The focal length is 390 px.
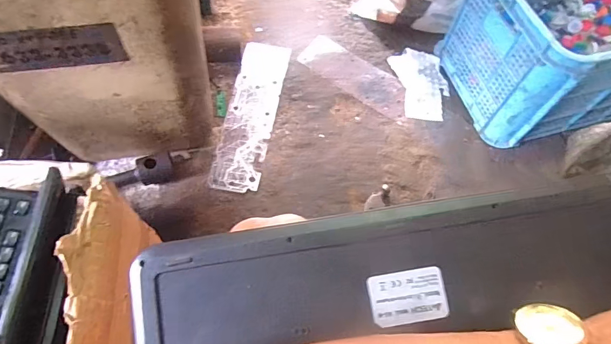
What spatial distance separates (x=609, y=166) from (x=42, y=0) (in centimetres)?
97.0

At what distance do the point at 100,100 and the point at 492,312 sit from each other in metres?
0.628

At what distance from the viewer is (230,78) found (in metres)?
0.953

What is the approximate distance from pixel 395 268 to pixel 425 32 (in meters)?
0.887

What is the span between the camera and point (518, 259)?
0.313m

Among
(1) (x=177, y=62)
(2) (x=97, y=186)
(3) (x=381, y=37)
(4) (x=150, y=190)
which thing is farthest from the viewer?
(3) (x=381, y=37)

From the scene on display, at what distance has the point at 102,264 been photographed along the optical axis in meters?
0.413

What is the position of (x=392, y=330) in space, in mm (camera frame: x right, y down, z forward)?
(68, 123, 302)

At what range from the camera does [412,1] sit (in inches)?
38.48

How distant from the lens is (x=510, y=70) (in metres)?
0.790

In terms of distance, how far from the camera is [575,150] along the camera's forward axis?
2.273 feet

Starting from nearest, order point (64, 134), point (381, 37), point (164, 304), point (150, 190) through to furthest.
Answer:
point (164, 304) < point (64, 134) < point (150, 190) < point (381, 37)

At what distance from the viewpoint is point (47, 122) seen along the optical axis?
0.657 meters

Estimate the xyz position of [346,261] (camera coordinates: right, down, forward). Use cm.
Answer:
(3.3, 7.1, 31.0)

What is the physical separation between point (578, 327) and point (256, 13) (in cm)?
100.5

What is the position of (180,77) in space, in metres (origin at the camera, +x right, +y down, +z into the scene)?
(-0.204, -0.153, 0.631)

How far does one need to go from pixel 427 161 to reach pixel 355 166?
17.0 cm

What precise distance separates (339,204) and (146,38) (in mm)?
502

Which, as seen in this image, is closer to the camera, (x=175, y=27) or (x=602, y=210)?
(x=602, y=210)

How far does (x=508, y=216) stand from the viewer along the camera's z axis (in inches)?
12.54

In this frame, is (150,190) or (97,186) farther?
(150,190)

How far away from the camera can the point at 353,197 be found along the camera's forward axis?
85.6cm
